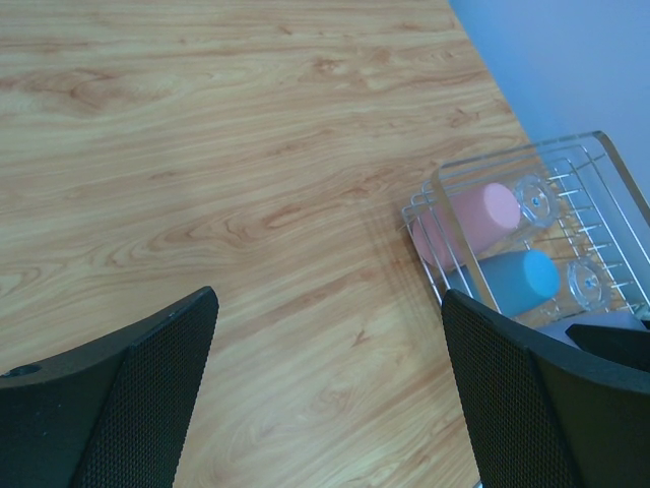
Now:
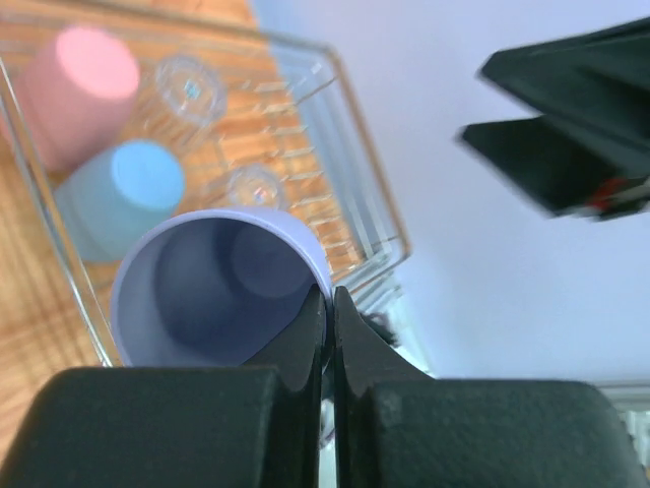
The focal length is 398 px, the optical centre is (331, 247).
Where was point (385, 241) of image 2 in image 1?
out of view
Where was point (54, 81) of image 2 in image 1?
[478, 220]
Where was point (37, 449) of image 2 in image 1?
on the gripper
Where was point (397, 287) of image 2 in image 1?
out of view
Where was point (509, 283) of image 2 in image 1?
out of view
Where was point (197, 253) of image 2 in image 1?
out of view
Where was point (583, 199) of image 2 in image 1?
out of view
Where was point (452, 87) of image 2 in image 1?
out of view
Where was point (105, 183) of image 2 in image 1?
[516, 285]
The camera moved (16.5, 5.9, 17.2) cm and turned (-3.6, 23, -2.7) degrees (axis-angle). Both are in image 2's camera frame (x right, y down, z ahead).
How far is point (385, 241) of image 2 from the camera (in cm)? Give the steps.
Same point in image 1: out of view, so can't triangulate
Depth by eye: about 61.1 cm
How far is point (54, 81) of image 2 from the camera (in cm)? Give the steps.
Same point in image 1: (478, 220)
Lens distortion: small
With the camera's turn undone = (478, 220) rotated by (3.6, -23, 2.7) degrees = (314, 200)
Shift in x = 314 - 54 = 260 px
Pixels from centre = 314 - 331 = -17 px
Depth = (focal length * move right - pixels from centre * move ahead) / shift = (398 * 16.5 - (-17) * 17.2) / 260 = (6567 - (-292.4)) / 260 = 6859.4 / 260 = 26.4 cm
